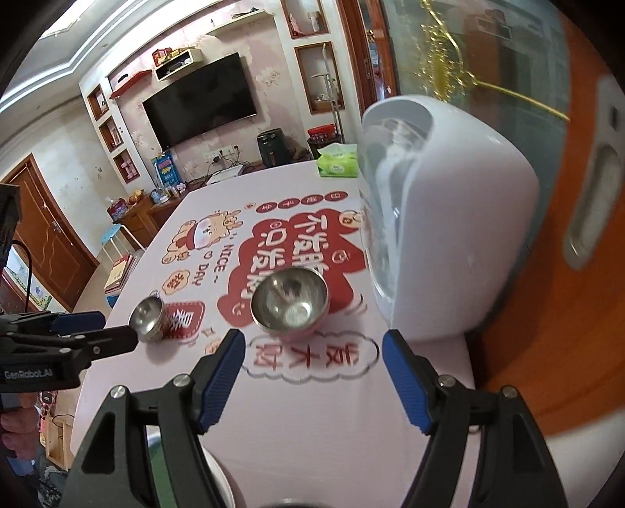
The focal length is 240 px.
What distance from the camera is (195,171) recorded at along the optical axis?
2.13 metres

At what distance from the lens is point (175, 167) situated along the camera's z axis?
6.728 ft

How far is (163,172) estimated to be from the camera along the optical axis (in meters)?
2.00

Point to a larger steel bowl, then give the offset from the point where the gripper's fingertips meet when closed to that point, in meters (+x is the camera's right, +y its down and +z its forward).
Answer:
(291, 305), offset (-0.036, 0.021, 0.247)

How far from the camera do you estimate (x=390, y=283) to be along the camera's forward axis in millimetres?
258

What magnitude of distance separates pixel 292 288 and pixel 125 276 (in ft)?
3.87

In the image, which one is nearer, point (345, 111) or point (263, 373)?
point (263, 373)

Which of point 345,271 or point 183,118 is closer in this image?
point 345,271

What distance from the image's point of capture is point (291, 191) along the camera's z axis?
70.6cm

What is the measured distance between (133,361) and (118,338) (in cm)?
42.4

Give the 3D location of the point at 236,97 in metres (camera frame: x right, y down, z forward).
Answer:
(-0.652, -1.444, 1.547)

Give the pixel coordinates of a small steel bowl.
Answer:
[147,316]

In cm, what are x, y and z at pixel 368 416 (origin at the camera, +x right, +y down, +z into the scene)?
(7.3, 19.4, 26.8)

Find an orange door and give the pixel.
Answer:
[566, 313]

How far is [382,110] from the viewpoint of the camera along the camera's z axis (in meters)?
0.27

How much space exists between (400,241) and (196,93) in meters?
2.27

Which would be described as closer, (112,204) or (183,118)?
(183,118)

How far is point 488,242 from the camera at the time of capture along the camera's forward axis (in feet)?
0.53

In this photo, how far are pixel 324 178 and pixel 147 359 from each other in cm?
69.6

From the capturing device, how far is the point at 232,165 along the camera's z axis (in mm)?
2073
